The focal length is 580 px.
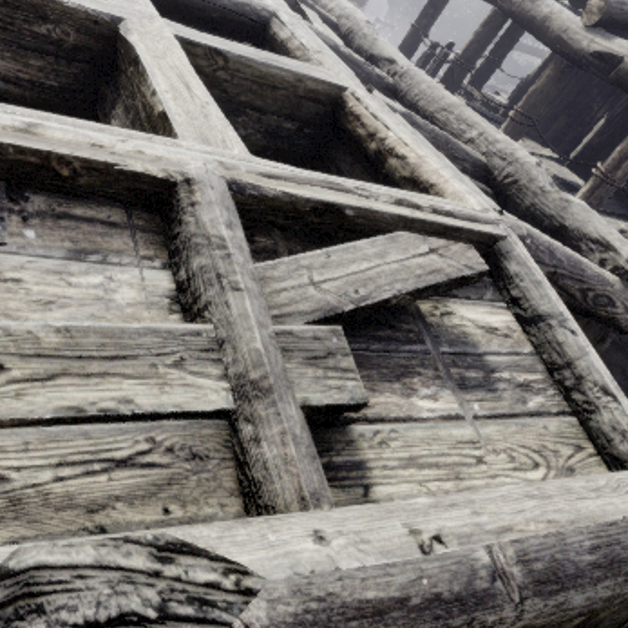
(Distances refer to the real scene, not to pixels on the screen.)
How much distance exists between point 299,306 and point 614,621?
2.43m

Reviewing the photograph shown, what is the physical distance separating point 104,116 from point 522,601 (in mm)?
4264

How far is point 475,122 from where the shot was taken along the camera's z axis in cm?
740

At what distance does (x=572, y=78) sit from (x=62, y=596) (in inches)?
566

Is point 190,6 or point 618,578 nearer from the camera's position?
point 618,578

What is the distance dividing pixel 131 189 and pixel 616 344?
10.8 m

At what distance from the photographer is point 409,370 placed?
3052mm

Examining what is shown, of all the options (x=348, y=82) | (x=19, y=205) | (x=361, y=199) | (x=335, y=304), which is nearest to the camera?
(x=19, y=205)

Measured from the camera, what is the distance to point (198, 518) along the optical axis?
1.93 m

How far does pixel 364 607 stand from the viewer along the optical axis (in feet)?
5.29

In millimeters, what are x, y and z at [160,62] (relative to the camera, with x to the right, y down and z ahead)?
(-1077, -1692, 4107)

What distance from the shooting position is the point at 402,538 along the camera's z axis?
1809mm

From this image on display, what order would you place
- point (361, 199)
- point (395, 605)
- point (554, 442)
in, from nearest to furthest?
point (395, 605) < point (554, 442) < point (361, 199)

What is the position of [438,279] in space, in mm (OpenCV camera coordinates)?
(649, -161, 3247)

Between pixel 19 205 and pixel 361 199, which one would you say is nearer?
pixel 19 205

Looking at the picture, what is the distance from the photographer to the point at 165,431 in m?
2.05

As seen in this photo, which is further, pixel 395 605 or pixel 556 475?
pixel 556 475

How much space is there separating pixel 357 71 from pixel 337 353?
641cm

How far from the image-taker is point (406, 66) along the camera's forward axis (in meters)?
8.58

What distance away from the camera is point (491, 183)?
6.93 meters

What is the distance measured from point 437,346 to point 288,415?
1.31 meters

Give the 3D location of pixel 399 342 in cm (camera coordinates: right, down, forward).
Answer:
(44, 17, 315)

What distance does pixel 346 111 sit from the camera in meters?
5.65
